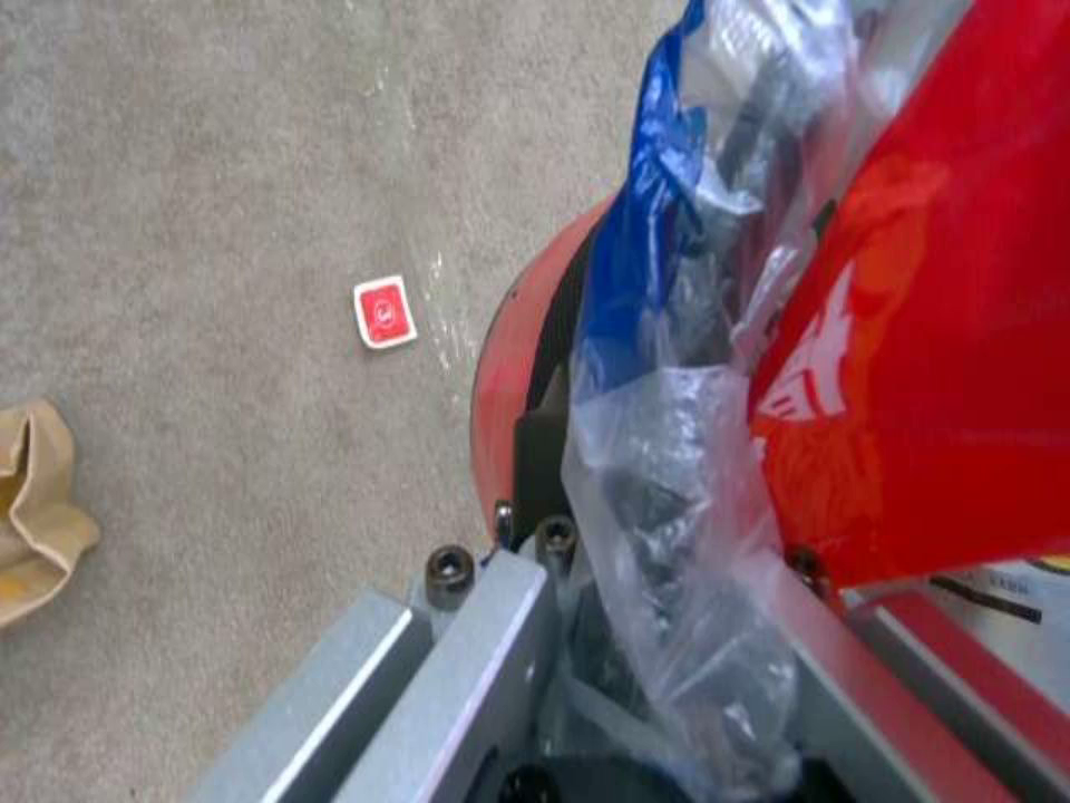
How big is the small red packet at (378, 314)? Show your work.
Real size ≈ 5.0 cm
Edges: (355, 321), (409, 306)
Apparent size = √((409 − 355)² + (321 − 306)²) = 56 px
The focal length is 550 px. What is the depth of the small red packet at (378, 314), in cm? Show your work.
Depth = focal length × real size / apparent size = 550 × 5.0 / 56 = 49.1 cm
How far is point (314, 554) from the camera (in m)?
0.449
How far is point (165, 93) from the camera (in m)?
0.456
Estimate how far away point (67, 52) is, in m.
0.431
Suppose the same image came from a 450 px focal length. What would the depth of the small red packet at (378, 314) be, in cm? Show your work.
Depth = focal length × real size / apparent size = 450 × 5.0 / 56 = 40.2 cm
